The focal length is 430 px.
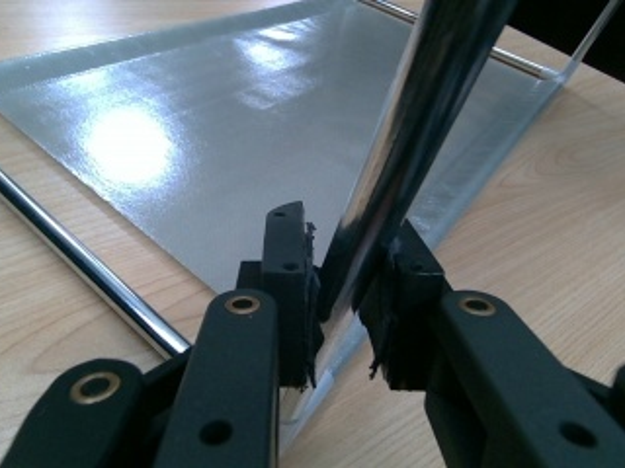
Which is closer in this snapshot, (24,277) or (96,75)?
(24,277)

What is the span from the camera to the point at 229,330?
0.067 m

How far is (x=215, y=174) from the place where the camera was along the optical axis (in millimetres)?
233

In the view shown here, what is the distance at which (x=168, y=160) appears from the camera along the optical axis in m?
0.231

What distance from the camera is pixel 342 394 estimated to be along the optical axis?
15.7cm

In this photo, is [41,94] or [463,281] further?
[41,94]

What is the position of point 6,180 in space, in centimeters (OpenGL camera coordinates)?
(-14.4, 2.5, -19.2)

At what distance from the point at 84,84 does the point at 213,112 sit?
0.084 meters

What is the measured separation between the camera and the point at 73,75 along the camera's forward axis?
0.270m

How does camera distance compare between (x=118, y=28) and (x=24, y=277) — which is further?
(x=118, y=28)

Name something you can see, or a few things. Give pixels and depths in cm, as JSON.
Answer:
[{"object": "chrome upright post", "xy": [415, 125], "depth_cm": 7.0}]

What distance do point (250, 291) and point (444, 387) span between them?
0.124ft

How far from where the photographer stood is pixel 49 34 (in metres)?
0.303

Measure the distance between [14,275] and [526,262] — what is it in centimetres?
24.5

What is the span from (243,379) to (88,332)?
0.393 ft

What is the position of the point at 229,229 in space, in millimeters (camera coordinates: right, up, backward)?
(-41, 2, -205)

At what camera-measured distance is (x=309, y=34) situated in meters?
0.407

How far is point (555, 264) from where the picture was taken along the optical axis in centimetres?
23.9
